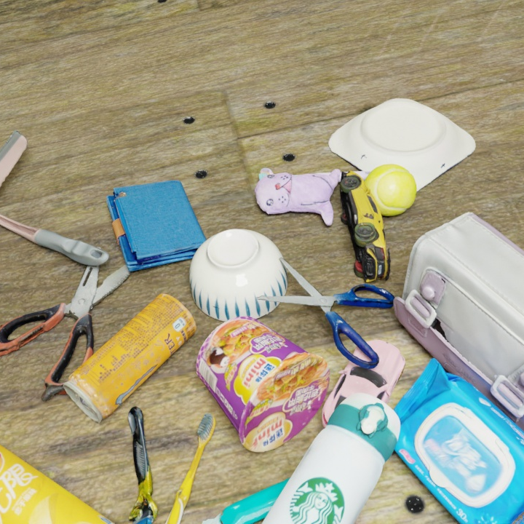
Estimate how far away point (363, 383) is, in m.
0.66
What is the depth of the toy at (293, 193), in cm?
85.7
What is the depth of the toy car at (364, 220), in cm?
79.4
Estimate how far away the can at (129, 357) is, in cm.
71.0
